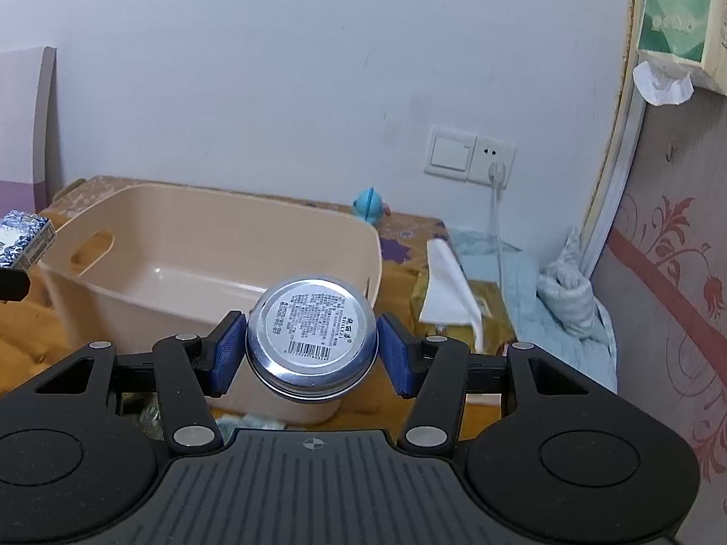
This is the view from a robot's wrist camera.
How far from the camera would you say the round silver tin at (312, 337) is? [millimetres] About 127 mm
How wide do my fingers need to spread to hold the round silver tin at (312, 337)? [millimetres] About 43 mm
